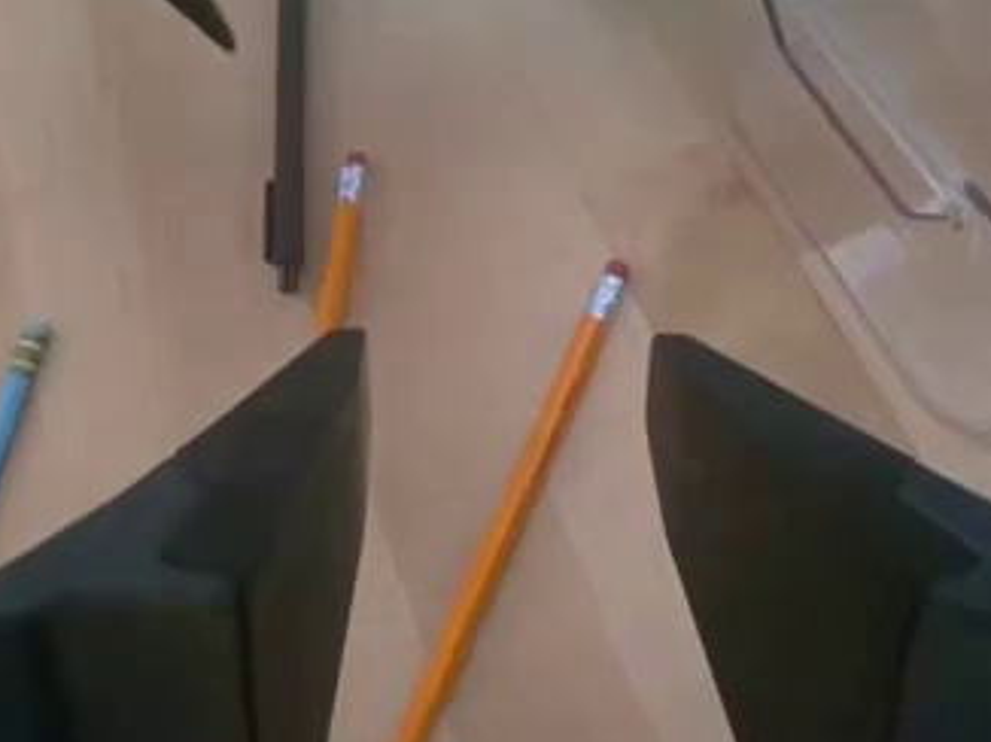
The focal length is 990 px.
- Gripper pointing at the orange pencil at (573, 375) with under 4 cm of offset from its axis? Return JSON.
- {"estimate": false}
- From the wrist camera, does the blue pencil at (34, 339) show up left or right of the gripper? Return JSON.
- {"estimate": "left"}
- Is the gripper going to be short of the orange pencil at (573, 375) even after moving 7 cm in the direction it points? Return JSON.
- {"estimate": true}
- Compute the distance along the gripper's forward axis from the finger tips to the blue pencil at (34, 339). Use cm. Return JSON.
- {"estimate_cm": 19.4}
